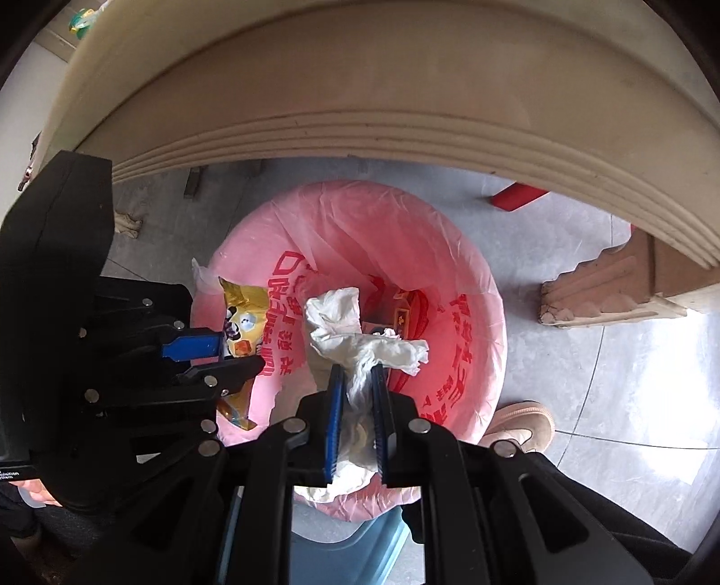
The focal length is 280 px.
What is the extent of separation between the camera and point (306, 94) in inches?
2.90

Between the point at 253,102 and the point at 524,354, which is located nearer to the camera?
the point at 253,102

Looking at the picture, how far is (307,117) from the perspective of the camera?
87 millimetres

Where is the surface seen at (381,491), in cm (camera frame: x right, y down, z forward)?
(1.8, 13.7, 16.8)

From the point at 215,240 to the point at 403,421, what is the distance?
64.8 centimetres

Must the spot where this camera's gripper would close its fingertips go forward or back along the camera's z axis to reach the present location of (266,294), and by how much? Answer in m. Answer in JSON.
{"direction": "forward", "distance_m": 0.024}

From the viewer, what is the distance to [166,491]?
0.143 feet

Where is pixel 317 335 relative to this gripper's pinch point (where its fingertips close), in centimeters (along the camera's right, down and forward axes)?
(-2.1, -2.1, 0.9)

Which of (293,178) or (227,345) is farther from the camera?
(293,178)

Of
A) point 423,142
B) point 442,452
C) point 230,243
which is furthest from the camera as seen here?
point 230,243

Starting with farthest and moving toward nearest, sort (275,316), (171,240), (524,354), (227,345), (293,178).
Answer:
(171,240)
(293,178)
(524,354)
(275,316)
(227,345)

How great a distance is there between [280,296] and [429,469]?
278 mm

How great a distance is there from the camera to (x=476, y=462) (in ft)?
0.221

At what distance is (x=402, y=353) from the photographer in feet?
0.435

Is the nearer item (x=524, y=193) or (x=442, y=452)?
(x=442, y=452)

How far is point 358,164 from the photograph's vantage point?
0.513m

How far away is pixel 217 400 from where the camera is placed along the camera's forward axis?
0.115 m

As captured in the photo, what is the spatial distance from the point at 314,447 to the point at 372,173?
0.524 m

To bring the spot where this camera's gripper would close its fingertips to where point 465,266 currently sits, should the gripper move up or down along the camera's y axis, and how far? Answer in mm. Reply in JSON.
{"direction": "up", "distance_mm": 61}

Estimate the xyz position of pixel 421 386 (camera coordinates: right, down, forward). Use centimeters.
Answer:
(7.6, 9.8, 31.0)

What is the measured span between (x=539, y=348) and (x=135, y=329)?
1.652 ft

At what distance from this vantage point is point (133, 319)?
0.118 m

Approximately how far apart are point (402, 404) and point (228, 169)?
2.446 feet

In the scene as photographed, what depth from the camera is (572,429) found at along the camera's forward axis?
34.1 cm

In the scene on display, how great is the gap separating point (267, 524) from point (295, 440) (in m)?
0.031

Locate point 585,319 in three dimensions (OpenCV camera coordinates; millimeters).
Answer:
(281, 19, 253)

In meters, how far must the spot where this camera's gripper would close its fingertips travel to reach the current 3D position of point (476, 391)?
0.091
